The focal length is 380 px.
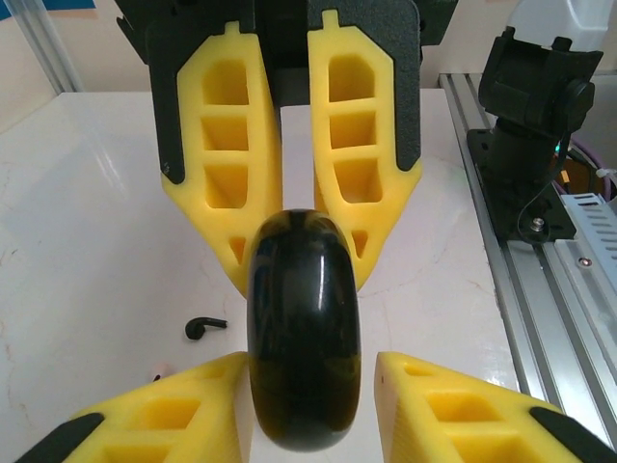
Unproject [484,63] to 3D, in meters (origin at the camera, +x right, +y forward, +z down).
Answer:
(0.298, 0.640, -0.283)

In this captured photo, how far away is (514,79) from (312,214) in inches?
13.13

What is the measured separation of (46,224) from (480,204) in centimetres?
48.0

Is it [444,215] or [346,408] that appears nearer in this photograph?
[346,408]

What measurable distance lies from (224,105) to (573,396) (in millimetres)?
294

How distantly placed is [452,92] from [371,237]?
0.600 m

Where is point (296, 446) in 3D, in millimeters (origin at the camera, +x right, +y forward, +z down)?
(-3, 75, 43)

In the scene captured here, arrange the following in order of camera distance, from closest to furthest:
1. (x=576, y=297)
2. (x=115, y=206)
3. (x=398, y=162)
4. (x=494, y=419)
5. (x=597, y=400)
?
1. (x=494, y=419)
2. (x=398, y=162)
3. (x=597, y=400)
4. (x=576, y=297)
5. (x=115, y=206)

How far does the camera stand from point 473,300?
314 mm

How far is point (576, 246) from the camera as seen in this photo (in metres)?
0.349

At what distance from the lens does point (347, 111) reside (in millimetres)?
88

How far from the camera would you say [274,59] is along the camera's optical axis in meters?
0.124

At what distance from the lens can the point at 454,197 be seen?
16.25 inches

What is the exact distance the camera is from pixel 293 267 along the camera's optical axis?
0.072m

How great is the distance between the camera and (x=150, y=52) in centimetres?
8.7

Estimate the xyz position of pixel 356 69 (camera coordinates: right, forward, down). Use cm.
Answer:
(1.1, 9.1, -3.8)

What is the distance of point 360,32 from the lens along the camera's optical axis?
3.40 inches

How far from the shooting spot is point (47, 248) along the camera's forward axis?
39.4 cm

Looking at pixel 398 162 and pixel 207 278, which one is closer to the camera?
pixel 398 162

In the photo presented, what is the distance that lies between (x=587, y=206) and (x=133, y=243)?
18.56 inches

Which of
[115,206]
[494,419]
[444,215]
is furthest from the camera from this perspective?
[115,206]

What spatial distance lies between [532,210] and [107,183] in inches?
19.29

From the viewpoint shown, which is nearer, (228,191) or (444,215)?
(228,191)
